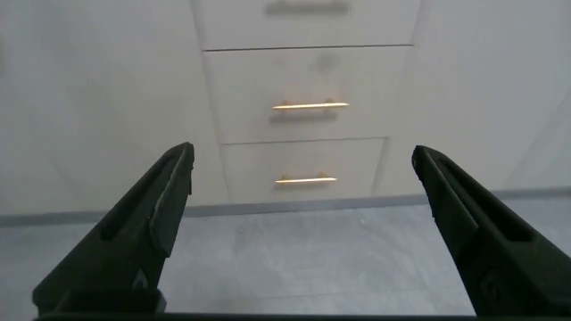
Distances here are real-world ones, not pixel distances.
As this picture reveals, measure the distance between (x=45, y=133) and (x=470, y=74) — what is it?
98.8 centimetres

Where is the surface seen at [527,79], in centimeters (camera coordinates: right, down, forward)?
(57.8, -18.6, 68.8)

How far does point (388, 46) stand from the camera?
0.60 m

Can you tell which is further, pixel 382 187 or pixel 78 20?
pixel 382 187

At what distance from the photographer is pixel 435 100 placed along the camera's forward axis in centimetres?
70.5

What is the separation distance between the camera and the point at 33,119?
0.65 m

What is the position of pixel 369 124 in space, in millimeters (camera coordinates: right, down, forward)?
(216, -85, 736)

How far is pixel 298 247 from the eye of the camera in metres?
0.83

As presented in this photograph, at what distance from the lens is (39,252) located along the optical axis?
823 millimetres

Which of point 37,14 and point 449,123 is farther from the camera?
point 449,123

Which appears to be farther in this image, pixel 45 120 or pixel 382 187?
pixel 382 187

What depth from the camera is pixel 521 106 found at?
0.74 m

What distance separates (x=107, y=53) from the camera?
561 millimetres

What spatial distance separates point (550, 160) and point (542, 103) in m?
0.26

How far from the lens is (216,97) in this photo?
64.6 cm

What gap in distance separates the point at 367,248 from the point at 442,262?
199 millimetres

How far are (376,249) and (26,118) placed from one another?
36.40 inches

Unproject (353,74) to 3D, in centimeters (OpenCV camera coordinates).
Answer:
(15.2, -18.3, 63.9)

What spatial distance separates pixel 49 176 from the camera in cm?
76.2

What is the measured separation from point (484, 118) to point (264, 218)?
0.67 meters

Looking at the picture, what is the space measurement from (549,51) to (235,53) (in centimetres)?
68.5
